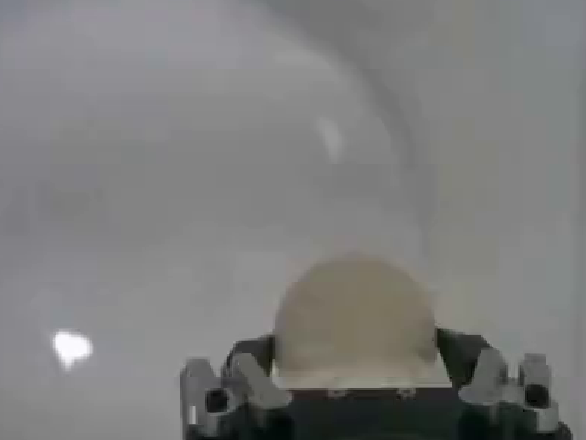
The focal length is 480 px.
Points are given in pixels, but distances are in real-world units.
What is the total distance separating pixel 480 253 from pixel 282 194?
0.173 metres

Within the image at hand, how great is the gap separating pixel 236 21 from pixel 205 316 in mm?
192

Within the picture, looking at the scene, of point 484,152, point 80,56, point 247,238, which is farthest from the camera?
point 484,152

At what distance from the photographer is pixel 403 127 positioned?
35.3 centimetres

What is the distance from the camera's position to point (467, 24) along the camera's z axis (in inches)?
14.37

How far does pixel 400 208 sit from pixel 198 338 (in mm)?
168

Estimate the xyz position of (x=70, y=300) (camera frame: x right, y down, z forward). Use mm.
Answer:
(-133, 49, 300)

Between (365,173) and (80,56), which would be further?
(365,173)

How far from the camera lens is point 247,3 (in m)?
0.321

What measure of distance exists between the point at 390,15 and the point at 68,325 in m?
0.299

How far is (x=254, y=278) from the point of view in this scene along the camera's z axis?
0.326 meters

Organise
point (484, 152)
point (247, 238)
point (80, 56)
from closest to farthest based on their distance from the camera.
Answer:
point (80, 56), point (247, 238), point (484, 152)

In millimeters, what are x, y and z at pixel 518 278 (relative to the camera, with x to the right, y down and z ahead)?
(193, 50, 393)

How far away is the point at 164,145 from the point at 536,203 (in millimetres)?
301

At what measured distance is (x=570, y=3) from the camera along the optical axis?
0.392 metres

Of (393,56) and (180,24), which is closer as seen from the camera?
(180,24)

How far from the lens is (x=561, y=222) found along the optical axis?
402mm

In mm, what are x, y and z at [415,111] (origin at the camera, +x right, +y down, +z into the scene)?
(92, -81, 355)

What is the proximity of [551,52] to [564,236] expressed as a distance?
15.9 centimetres

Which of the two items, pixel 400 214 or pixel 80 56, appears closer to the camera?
pixel 80 56

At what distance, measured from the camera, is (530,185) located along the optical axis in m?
0.391

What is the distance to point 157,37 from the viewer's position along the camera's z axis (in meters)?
0.294

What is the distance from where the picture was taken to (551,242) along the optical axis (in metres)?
0.400
